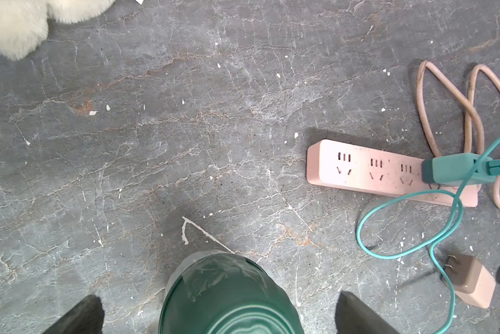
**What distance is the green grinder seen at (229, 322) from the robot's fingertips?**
1.3 inches

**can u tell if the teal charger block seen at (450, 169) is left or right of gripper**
right

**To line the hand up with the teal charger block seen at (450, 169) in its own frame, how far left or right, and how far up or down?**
right by 9.7 inches; down by 0.9 inches

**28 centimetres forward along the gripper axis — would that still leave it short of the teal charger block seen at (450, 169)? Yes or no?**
no

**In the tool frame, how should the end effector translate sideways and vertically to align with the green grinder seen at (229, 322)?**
right by 0.2 inches; down by 1.2 inches

